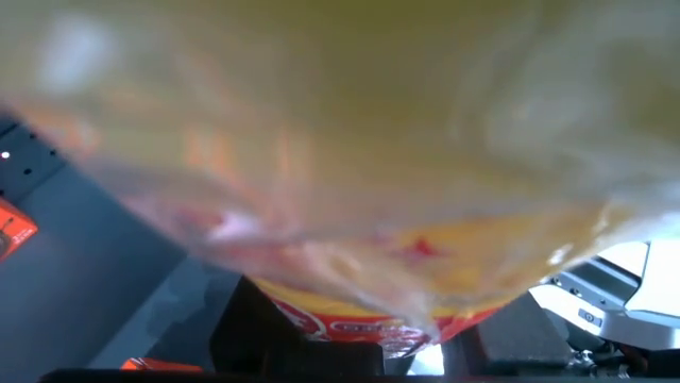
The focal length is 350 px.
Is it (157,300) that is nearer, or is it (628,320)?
(157,300)

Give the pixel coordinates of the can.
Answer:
(351,160)

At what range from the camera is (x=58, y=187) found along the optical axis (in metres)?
0.308

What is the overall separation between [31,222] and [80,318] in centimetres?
9.5

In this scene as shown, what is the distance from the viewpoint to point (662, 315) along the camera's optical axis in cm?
33.8

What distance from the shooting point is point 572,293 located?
0.365 meters

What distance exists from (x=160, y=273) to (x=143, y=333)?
4.4 cm

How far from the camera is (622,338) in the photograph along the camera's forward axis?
325 millimetres

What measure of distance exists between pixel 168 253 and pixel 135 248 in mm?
28

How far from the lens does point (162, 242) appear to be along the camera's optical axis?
11.27 inches

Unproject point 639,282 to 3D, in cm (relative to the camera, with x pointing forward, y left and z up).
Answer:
(35.8, -30.7, -8.8)

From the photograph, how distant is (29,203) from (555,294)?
505mm

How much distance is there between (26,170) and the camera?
29.8cm

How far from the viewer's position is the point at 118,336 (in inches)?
9.75

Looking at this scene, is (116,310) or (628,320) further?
(628,320)

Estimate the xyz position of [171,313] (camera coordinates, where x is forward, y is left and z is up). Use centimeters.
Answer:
(25.7, 12.4, -8.6)

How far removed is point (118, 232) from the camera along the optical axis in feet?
0.948
